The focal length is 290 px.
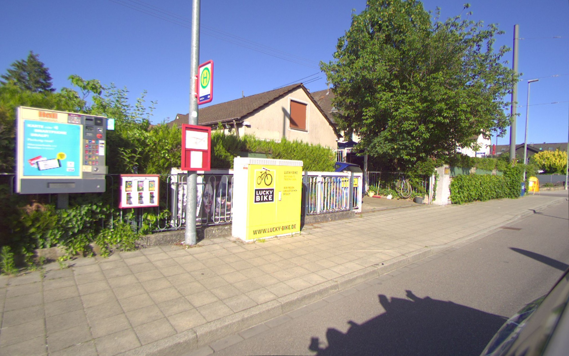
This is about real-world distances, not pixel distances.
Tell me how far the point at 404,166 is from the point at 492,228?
5.67m

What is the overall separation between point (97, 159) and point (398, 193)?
12628 millimetres

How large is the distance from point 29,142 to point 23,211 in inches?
34.2

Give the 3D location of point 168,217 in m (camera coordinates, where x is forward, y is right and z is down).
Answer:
(5.45, -2.07, 0.76)

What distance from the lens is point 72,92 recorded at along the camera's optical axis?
32.5 feet

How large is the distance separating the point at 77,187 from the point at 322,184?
562cm

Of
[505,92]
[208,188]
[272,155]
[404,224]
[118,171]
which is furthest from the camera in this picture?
[505,92]

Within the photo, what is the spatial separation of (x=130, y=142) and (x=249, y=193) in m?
2.14

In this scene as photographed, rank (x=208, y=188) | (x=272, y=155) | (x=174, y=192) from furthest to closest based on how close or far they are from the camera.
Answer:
1. (x=272, y=155)
2. (x=208, y=188)
3. (x=174, y=192)

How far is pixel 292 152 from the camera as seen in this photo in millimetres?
7292

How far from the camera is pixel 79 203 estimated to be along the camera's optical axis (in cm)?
418

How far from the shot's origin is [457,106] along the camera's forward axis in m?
10.4

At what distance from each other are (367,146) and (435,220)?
22.6ft

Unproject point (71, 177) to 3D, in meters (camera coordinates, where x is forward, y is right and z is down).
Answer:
(3.88, -2.76, 0.04)

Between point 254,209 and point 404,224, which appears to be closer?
point 254,209

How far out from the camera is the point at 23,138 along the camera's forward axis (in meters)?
3.56

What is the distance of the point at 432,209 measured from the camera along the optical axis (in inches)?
427

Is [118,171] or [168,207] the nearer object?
[118,171]

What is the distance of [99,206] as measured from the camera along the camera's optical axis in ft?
14.3

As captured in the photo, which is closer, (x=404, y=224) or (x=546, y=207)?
(x=404, y=224)

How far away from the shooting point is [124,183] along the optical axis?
4.49 meters

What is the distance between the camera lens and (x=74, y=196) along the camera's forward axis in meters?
4.24

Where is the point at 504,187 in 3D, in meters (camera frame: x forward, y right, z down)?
(17.58, 13.40, 0.74)
